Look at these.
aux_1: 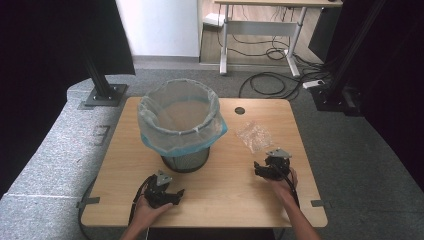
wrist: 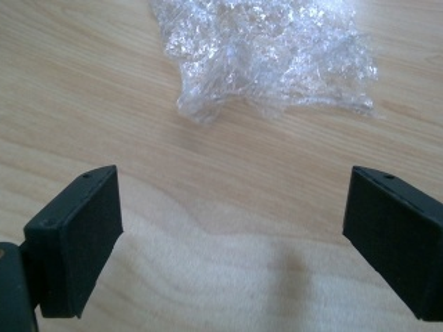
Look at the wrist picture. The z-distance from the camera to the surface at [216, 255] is 12 cm.
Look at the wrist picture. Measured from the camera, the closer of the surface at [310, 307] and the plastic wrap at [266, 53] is the surface at [310, 307].
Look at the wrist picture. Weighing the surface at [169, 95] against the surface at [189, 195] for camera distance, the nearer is the surface at [189, 195].
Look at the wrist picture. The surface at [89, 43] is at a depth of 17 cm.
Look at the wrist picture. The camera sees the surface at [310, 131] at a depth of 16 cm.
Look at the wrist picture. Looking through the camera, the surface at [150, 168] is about 14 cm away.
